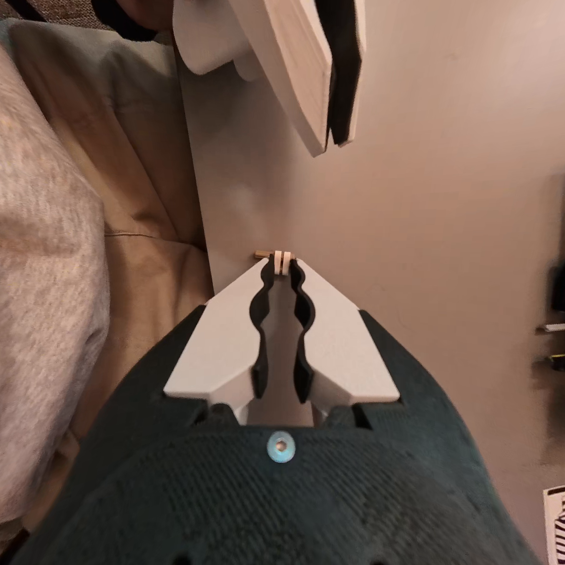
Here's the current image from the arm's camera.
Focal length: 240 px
shallower of pixel x=219, y=452 and pixel x=352, y=35	pixel x=219, y=452
shallower of pixel x=224, y=19 and pixel x=514, y=449	pixel x=224, y=19
shallower of pixel x=265, y=234 and pixel x=307, y=9	pixel x=307, y=9
